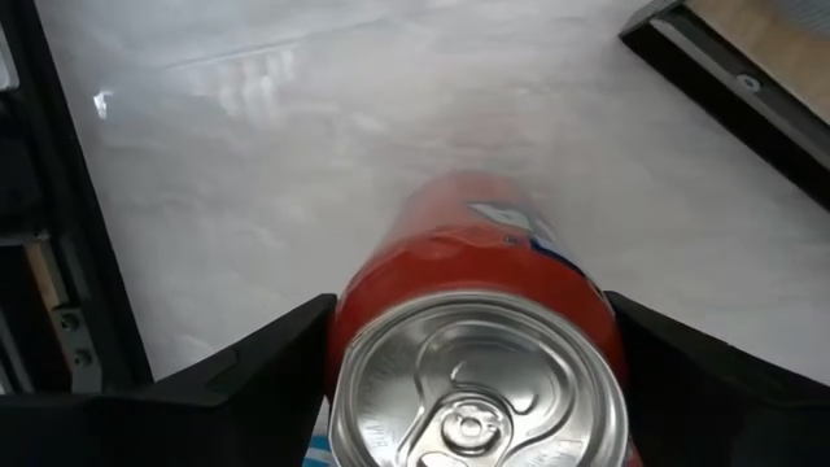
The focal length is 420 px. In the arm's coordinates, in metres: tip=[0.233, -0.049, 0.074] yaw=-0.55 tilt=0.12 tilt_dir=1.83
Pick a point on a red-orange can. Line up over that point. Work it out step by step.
Red-orange can: pixel (476, 363)
Where the gripper would land: (457, 310)
Offset right in the image ≈ 0.004 m
Offset up in the image ≈ 0.006 m (measured in the arm's xy plane; from this camera angle, the point appears below the landing spot)
Image right, in the arm's axes = (cos(yaw), sin(yaw)) = (cos(-0.55), sin(-0.55)) = (0.853, -0.523)
Image up, in the arm's axes = (-sin(yaw), cos(yaw)) = (0.523, 0.853)
Move = offset right × image right + offset up × image up = 0.004 × (0.853, -0.523) + 0.006 × (0.523, 0.853) = (0.007, 0.003) m
Target = tip + move = (0.233, -0.049) + (0.007, 0.003) = (0.240, -0.046) m
Length of the move = √(0.007² + 0.003²) = 0.008 m
Lined up already (within 0.02 m)? 0.008 < 0.02, so yes
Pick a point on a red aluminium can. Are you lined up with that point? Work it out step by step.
Red aluminium can: pixel (457, 253)
Where the gripper would land: (457, 310)
Offset right in the image ≈ 0.000 m
Offset up in the image ≈ 0.023 m
Image right, in the arm's axes = (cos(yaw), sin(yaw)) = (cos(-0.55), sin(-0.55)) = (0.853, -0.523)
Image up, in the arm's axes = (-sin(yaw), cos(yaw)) = (0.523, 0.853)
Move = offset right × image right + offset up × image up = 0.000 × (0.853, -0.523) + 0.023 × (0.523, 0.853) = (0.012, 0.020) m
Target = tip + move = (0.233, -0.049) + (0.012, 0.020) = (0.245, -0.029) m
Length of the move = √(0.012² + 0.020²) = 0.023 m
Lined up (within 0.02 m)? 0.023 ≥ 0.02, so no
